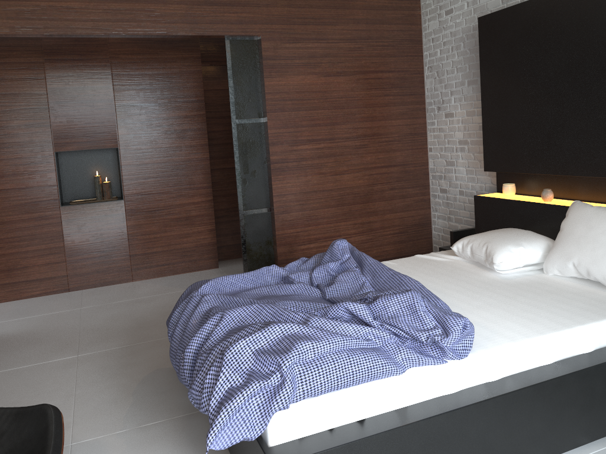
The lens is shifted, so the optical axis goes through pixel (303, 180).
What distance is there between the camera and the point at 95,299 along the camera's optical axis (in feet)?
14.9

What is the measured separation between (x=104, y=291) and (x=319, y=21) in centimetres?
308

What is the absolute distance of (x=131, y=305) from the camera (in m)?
4.28

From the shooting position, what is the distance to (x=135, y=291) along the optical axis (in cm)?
472

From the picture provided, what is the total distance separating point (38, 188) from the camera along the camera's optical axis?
4699mm

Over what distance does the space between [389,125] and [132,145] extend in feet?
7.91

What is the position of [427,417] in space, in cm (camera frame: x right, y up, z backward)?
(41, -78, -173)

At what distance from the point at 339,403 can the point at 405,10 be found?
3.72m

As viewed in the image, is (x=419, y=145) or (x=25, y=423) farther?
(x=419, y=145)

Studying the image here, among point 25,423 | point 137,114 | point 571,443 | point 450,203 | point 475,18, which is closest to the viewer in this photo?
point 25,423

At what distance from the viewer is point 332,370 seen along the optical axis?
66.8 inches

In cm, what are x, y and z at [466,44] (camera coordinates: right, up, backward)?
(130, 108, -415)

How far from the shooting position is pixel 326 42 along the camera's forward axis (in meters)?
4.33

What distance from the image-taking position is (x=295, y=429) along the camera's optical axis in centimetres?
166

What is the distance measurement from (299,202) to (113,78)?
2.15 meters

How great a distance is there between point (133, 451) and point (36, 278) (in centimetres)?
303

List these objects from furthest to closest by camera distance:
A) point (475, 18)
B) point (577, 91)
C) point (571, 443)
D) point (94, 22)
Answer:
1. point (475, 18)
2. point (94, 22)
3. point (577, 91)
4. point (571, 443)

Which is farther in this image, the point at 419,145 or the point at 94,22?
the point at 419,145

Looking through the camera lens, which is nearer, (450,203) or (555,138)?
(555,138)

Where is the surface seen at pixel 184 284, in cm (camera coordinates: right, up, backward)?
(-110, -96, -484)

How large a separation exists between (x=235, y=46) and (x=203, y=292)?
2.26 m

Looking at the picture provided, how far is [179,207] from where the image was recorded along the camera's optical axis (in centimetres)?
517

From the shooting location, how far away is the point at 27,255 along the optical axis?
4694 millimetres
